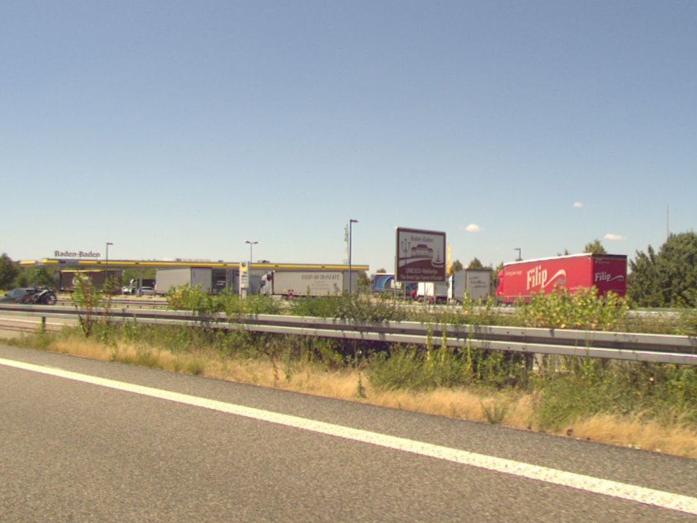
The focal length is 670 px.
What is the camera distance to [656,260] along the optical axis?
161 feet

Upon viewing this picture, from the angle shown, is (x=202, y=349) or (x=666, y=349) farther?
(x=202, y=349)

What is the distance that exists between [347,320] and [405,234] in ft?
82.7

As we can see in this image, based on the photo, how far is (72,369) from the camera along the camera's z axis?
1173 centimetres

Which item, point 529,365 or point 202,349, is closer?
point 529,365

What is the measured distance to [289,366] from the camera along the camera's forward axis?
11.4 m

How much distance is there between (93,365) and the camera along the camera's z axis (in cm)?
1194

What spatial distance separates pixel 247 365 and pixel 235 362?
30 cm

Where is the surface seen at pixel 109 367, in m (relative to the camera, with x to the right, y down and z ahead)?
(-4.01, 1.75, 11.74)

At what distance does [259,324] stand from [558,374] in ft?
18.8

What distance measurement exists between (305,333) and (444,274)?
88.3ft

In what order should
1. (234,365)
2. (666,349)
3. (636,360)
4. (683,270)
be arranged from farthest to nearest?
(683,270), (234,365), (636,360), (666,349)

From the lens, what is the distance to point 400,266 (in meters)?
35.2

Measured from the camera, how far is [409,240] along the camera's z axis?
35753 millimetres

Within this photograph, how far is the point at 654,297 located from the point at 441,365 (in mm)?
44453

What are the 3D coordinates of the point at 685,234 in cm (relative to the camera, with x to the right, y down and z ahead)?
(2549, -197, 4919)

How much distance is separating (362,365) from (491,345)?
2596mm

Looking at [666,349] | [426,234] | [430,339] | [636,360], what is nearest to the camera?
[666,349]

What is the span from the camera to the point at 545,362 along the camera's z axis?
8539 mm

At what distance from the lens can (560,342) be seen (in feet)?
26.3

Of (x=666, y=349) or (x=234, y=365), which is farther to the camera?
(x=234, y=365)

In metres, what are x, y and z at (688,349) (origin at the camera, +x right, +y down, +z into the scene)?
(3.69, 0.92, 7.03)

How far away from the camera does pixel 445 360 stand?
8.99m
